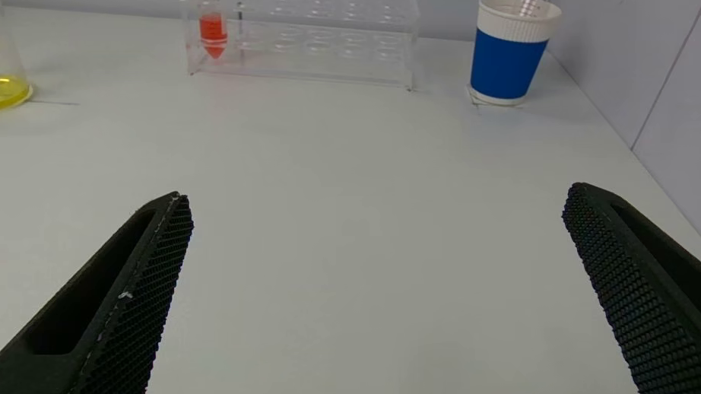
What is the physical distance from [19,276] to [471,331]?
261 mm

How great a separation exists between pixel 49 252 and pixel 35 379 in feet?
0.87

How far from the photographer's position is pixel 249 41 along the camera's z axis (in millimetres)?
596

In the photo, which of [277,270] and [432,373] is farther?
[277,270]

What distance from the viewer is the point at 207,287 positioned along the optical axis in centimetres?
28.4

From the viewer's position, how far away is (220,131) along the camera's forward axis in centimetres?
43.0

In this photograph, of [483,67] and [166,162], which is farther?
[483,67]

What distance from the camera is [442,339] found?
0.27 meters

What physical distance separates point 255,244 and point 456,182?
16.9 centimetres

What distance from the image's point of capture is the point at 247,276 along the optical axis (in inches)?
11.54

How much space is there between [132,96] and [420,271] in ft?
1.09

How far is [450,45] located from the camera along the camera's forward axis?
25.69 inches

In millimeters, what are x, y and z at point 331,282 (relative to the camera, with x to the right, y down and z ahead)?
(-11, 51, 294)

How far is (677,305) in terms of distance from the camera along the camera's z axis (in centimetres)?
8.2

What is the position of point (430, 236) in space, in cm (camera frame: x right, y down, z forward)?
(5.4, 2.7, 33.7)

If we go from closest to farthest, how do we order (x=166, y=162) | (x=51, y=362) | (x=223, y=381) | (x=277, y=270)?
(x=51, y=362)
(x=223, y=381)
(x=277, y=270)
(x=166, y=162)

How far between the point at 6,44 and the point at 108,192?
19.6 centimetres

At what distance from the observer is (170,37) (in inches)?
23.96

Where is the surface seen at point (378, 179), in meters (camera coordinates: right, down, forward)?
(0.021, -0.013, 0.388)

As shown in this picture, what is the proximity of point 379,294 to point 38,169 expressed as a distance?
0.28 metres

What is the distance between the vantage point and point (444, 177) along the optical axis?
1.304 ft

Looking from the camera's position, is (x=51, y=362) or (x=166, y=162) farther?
(x=166, y=162)

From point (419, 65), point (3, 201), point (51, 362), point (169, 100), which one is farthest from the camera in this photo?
point (419, 65)
